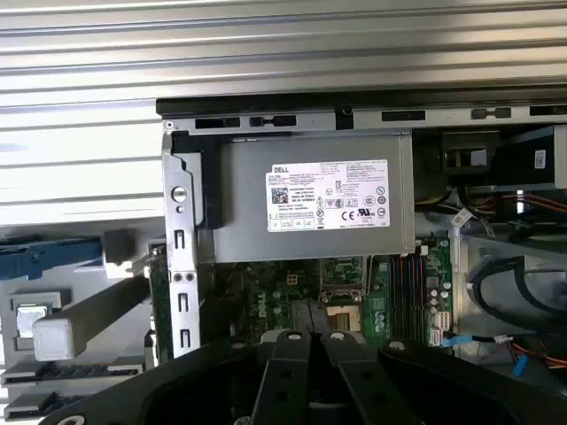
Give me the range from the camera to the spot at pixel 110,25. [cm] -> The distance from the camera to the spot at pixel 110,25 is 36.4 cm.
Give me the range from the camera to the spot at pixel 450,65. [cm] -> The distance from the camera to the spot at pixel 450,65 is 36.6 cm.
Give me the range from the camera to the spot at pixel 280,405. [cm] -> The distance from the camera to the spot at pixel 280,405 is 7.6 cm.
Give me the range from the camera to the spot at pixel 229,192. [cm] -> The distance from the camera to the spot at pixel 229,192 is 22.1 cm.
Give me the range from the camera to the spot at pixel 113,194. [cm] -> The distance from the camera to the spot at pixel 113,194 is 37.4 cm.
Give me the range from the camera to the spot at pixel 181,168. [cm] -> The distance from the camera to the spot at pixel 181,168 is 20.6 cm.
